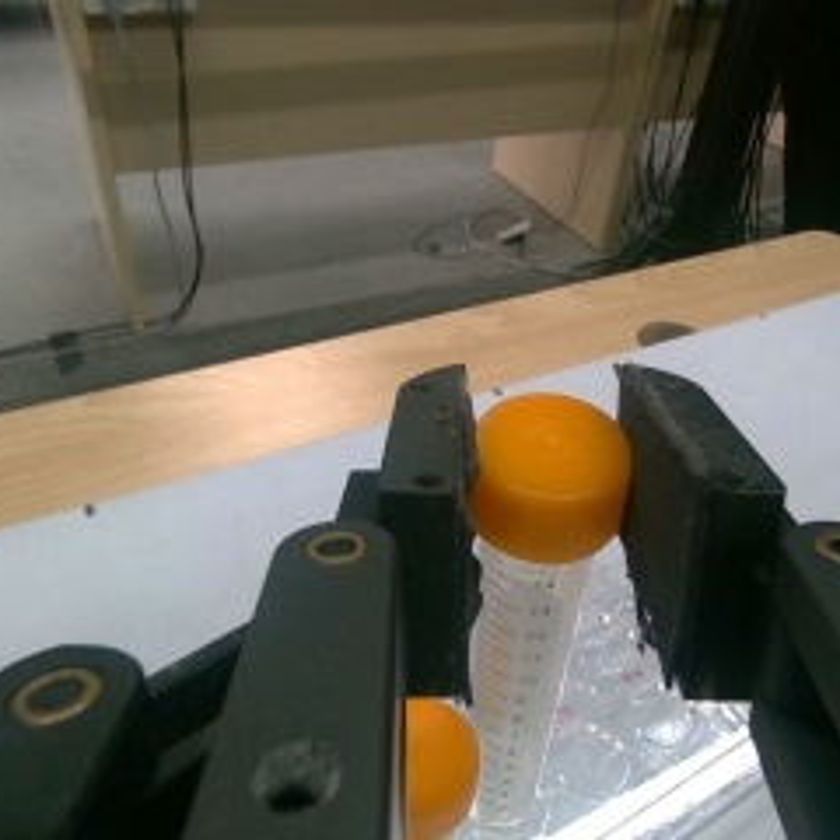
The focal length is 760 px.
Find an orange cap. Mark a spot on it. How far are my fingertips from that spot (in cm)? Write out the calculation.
Where the fingertips would meet: pixel (532, 434), depth ≈ 11.2 cm
Orange cap: pixel (551, 442), depth ≈ 9.8 cm
Forward = object depth − fingertip depth = 9.8 − 11.2 = -1.4 cm
Right of the fingertips ≈ 0.1 cm
Down from the fingertips ≈ 0.1 cm
Straight-line distance = √(forward² + right² + down²) = √((-1.4)² + 0.1² + 0.1²) = 1.4 cm
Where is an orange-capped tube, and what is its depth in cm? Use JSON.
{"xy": [551, 491], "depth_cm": 9.4}
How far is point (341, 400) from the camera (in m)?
0.416
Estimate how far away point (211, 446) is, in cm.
38.0
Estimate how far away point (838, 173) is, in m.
1.351
